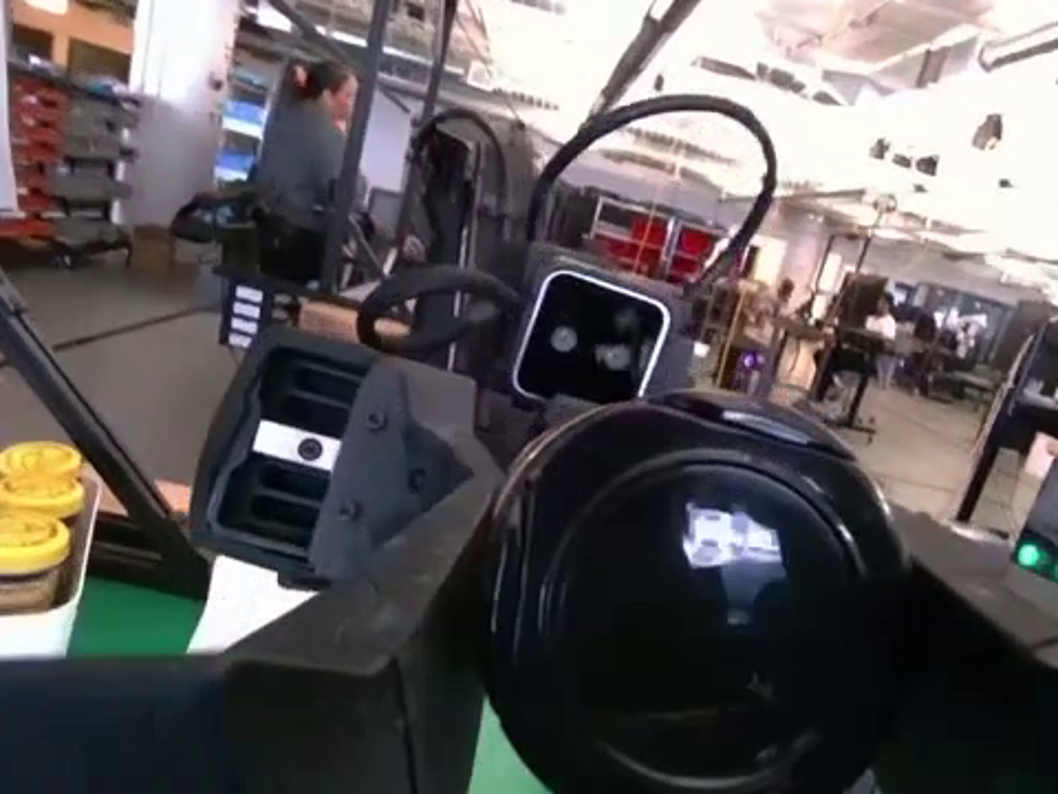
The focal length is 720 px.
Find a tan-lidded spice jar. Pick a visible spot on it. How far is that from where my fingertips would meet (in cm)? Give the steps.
Where the fingertips would meet: at (644, 513), depth ≈ 10.9 cm
Tan-lidded spice jar: at (12, 552), depth ≈ 41.7 cm
Forward = object depth − fingertip depth = 41.7 − 10.9 = 30.8 cm
Right of the fingertips ≈ -34.1 cm
Down from the fingertips ≈ 7.6 cm
Straight-line distance = √(forward² + right² + down²) = √(30.8² + (-34.1)² + 7.6²) = 46.6 cm
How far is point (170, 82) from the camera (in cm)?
352.6
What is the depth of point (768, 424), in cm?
8.1
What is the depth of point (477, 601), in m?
0.086
